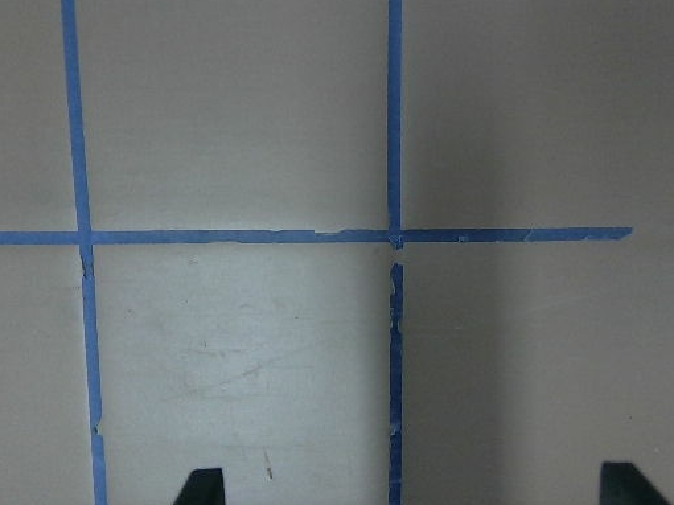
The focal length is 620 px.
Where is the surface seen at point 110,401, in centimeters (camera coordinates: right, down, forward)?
(-18.2, 12.0, 50.6)

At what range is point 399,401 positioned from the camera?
19.66 inches

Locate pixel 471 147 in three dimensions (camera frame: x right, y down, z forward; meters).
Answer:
(0.102, -0.080, 0.466)

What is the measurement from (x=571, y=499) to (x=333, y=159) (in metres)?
0.344

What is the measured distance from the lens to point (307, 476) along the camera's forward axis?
20.13 inches

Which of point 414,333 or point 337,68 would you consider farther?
point 414,333

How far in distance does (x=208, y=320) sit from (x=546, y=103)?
309 millimetres

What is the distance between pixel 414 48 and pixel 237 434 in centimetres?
33.3

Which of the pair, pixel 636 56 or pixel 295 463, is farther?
pixel 295 463

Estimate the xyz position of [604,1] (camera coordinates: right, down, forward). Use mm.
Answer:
(196, -184, 445)

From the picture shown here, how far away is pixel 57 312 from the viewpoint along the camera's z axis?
0.495 metres

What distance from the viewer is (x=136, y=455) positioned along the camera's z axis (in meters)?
0.512

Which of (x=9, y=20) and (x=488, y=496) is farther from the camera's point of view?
(x=488, y=496)

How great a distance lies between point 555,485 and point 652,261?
0.663 feet

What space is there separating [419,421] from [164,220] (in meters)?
0.258

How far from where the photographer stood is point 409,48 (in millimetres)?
455

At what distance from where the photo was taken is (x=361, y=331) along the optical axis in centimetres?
49.1

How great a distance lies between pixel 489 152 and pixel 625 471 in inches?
14.29

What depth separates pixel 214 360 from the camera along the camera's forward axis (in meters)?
0.498

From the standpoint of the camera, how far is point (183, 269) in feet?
1.597

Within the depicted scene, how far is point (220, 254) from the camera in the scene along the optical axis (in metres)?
0.484
